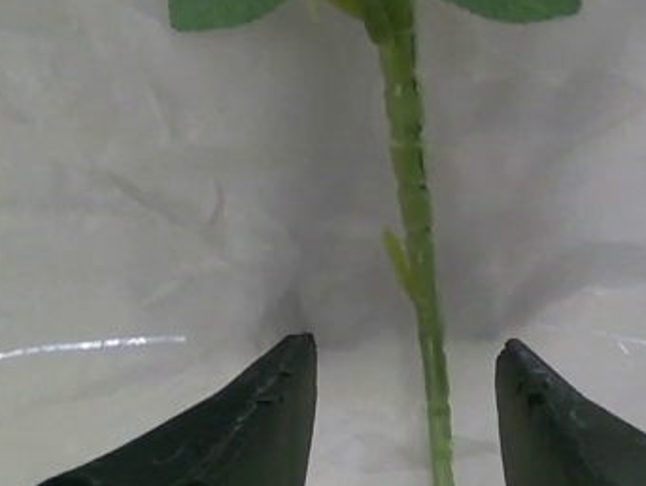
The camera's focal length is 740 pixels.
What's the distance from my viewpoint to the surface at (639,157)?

0.139 meters.

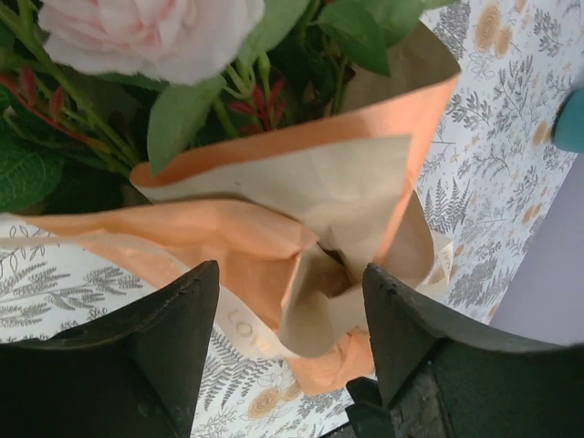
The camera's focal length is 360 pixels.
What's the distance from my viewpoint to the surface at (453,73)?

0.160 meters.

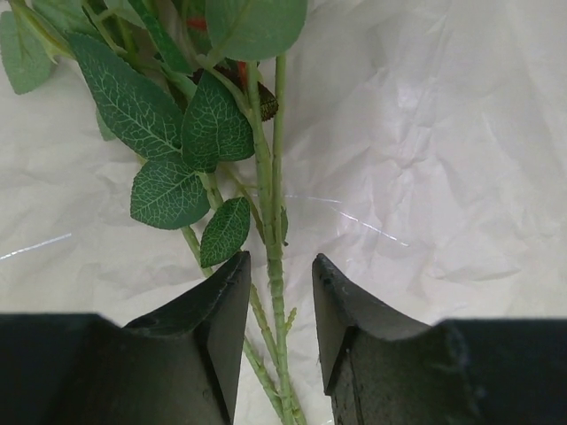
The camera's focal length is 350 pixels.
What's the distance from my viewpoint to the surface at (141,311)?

0.177 meters.

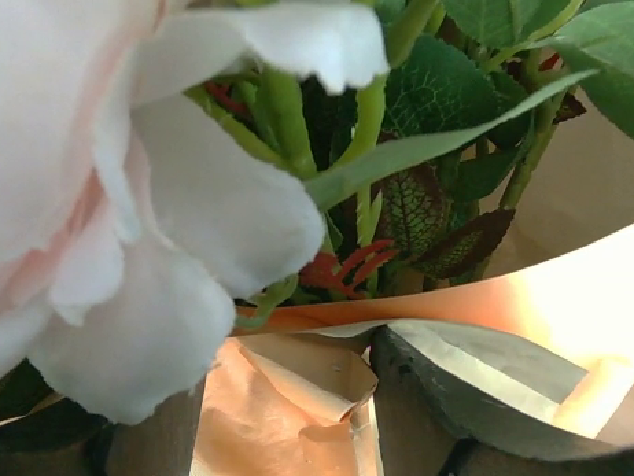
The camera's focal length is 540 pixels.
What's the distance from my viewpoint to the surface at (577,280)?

0.136 meters.

